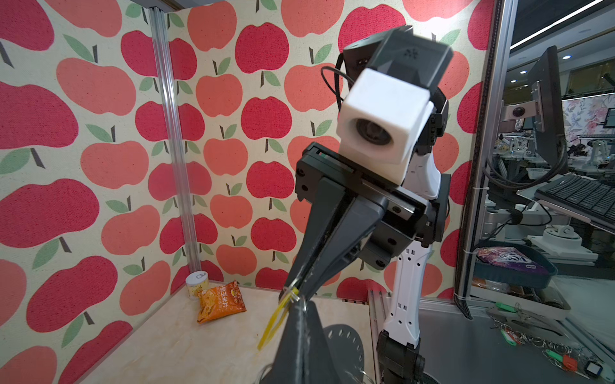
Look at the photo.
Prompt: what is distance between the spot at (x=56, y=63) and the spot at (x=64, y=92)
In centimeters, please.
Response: ~6.1 cm.

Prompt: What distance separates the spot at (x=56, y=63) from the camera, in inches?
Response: ~20.6 in.

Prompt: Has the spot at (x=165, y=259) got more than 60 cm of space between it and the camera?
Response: Yes.

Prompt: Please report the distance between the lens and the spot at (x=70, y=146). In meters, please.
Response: ~0.550 m.

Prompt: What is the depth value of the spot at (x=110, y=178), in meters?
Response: ~0.640 m.

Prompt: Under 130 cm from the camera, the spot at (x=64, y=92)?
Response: Yes.

